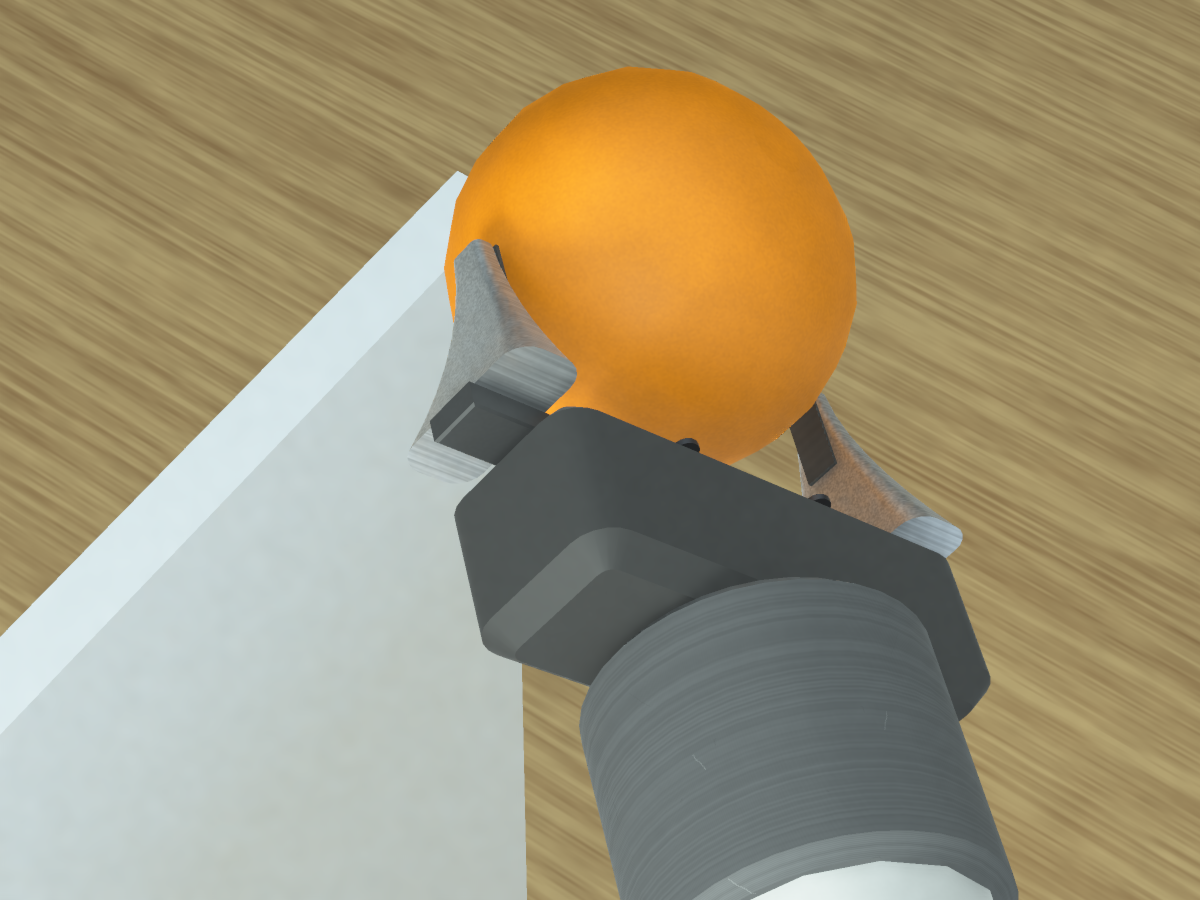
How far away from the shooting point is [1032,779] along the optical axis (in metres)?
1.63

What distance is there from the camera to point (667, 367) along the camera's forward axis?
539mm

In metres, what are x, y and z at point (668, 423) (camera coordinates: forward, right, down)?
(0.547, 0.013, -0.005)

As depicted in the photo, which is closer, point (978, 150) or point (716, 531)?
point (716, 531)

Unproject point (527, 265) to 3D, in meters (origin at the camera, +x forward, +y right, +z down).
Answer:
(0.541, -0.014, -0.035)

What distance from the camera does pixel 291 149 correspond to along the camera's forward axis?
1.91 metres

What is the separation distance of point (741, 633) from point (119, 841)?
394 mm

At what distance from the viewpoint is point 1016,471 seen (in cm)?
175.6

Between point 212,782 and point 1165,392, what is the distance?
1.05 metres

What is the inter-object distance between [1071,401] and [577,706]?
0.38 metres

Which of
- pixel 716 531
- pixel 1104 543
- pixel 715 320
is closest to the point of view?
pixel 716 531

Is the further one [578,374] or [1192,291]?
[1192,291]

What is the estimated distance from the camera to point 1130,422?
1.78 metres

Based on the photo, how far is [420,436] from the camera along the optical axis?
20.16 inches

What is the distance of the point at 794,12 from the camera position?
1.99m

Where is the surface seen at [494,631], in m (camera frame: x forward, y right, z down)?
(0.492, -0.018, 0.031)

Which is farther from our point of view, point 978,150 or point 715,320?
point 978,150

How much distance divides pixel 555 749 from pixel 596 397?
1109 millimetres

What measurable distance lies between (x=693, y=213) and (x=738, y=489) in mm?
56

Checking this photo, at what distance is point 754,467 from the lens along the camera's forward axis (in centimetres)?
175.6

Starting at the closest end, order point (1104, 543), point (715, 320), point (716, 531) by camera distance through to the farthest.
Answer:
1. point (716, 531)
2. point (715, 320)
3. point (1104, 543)

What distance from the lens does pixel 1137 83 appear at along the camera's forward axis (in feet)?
6.39

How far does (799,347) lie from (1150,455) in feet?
4.11
